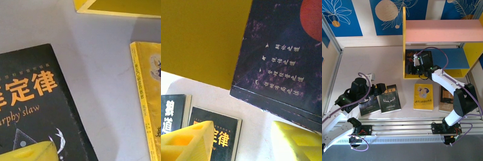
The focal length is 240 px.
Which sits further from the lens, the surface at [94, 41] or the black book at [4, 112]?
surface at [94, 41]
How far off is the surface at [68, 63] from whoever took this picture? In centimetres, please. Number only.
34.4
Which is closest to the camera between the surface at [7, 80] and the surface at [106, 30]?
surface at [7, 80]
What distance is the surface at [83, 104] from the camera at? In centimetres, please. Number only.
33.9
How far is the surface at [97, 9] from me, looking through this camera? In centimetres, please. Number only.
37.9
